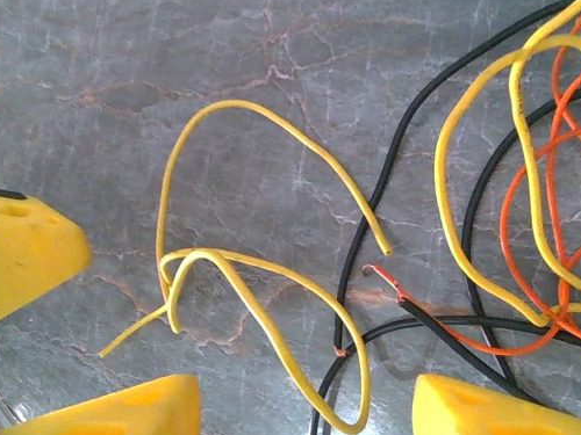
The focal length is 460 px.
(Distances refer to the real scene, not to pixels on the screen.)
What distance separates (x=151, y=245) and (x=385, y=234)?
0.120 metres

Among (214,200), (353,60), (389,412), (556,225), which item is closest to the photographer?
(556,225)

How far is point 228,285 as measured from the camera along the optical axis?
0.204 meters

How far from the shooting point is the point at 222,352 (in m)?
0.202

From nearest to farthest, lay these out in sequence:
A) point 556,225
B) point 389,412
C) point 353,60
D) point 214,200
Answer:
point 556,225 → point 389,412 → point 353,60 → point 214,200

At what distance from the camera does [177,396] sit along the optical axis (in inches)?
3.14

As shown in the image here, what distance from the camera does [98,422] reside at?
0.071 metres

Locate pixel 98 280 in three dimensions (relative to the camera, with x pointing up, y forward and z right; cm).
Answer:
(-3.4, 24.4, -10.3)

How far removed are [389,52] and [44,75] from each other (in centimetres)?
22.1

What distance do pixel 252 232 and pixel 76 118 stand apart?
142 millimetres

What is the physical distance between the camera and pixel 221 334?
20.3 cm

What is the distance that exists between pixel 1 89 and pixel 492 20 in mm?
303

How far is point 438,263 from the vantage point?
0.162m

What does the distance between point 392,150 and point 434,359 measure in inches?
3.07

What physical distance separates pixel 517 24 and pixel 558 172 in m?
0.052

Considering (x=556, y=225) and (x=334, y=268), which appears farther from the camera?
(x=334, y=268)

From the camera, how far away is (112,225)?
0.244 m

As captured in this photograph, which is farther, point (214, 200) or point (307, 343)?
point (214, 200)

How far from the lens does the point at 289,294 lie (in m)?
0.189

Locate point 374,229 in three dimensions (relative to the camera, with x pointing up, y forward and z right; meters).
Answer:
(-0.004, 0.171, 0.032)

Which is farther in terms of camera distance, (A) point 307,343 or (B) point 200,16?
(B) point 200,16

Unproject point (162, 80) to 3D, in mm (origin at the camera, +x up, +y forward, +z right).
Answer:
(71, 237, -66)

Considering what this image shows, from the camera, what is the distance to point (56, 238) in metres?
0.166
